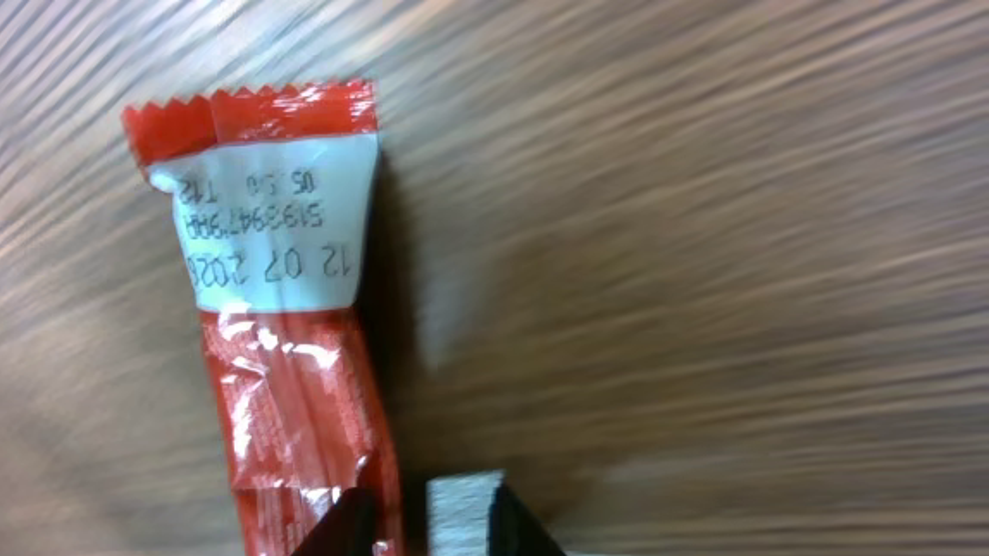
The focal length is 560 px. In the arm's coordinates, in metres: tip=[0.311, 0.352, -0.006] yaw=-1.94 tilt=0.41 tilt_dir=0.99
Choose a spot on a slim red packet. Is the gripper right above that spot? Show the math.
Slim red packet: pixel (292, 345)
Spot straight below the gripper: (444, 493)
Gap right in the picture: about -0.022 m
Gap up in the picture: about 0.029 m
Picture right, in the arm's axes = (cos(yaw), sin(yaw)) = (cos(-1.94), sin(-1.94)) = (-0.361, -0.933)
Picture up, in the arm's axes = (-sin(yaw), cos(yaw)) = (0.933, -0.361)
Move = gap right * picture right + gap up * picture up = -0.022 * (-0.361, -0.933) + 0.029 * (0.933, -0.361) = (0.035, 0.010) m
Target = tip + move = (0.311, 0.352) + (0.035, 0.010) = (0.346, 0.362) m
Distance to move = sqrt(0.035^2 + 0.010^2) = 0.036 m
Lined up (within 0.02 m)? 0.036 >= 0.02, so no
